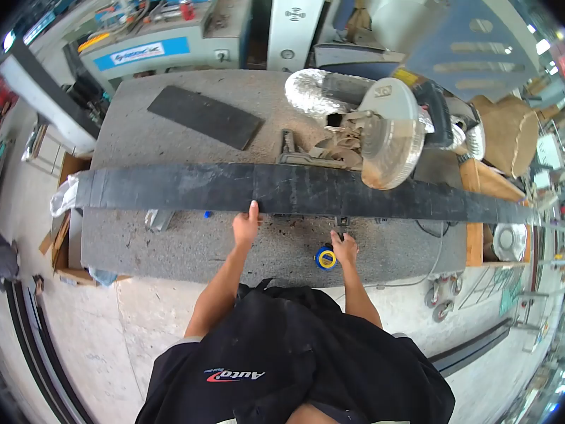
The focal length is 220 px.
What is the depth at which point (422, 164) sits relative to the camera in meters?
0.891

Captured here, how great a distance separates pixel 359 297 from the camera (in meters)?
0.517

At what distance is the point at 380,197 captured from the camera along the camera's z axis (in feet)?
2.235

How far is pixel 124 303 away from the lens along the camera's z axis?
1.239 meters

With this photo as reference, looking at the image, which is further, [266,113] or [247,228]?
[266,113]

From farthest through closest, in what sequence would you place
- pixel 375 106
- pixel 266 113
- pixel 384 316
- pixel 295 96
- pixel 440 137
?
pixel 384 316 → pixel 266 113 → pixel 295 96 → pixel 375 106 → pixel 440 137

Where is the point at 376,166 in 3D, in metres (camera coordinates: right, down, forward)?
(0.215, -0.104, 0.457)

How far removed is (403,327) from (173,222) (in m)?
1.951

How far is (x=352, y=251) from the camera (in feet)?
2.104

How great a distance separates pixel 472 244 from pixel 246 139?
1.228 metres

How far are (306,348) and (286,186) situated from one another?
0.472 metres

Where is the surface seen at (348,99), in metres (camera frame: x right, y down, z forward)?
(0.193, -0.328, 0.550)

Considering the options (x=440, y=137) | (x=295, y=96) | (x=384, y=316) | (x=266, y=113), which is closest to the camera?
(x=440, y=137)

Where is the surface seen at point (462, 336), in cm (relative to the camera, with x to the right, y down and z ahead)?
(209.8, 142.9, 152.8)

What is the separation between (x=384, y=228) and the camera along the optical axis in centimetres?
77.9

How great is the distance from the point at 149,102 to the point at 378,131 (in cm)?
90.1

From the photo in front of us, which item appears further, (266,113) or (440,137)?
(266,113)

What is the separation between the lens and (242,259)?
528 millimetres

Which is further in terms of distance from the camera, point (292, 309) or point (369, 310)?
point (369, 310)

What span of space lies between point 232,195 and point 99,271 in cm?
95.5

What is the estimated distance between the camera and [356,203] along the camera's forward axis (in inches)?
26.01

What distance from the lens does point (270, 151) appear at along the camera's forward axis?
75.7cm

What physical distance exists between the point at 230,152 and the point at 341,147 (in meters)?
0.387
